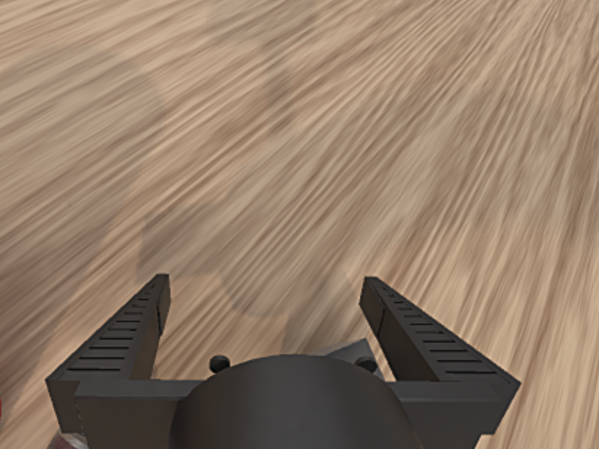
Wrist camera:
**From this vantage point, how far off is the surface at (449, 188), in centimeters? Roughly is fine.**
~26 centimeters.

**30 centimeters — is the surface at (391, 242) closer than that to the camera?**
Yes.

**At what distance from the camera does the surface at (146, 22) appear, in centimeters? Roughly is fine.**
~22 centimeters.

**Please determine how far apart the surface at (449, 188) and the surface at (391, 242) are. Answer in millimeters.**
~72 millimeters.

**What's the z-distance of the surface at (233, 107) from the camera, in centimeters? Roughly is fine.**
~22 centimeters.

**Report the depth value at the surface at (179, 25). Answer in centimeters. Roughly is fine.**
~23 centimeters.

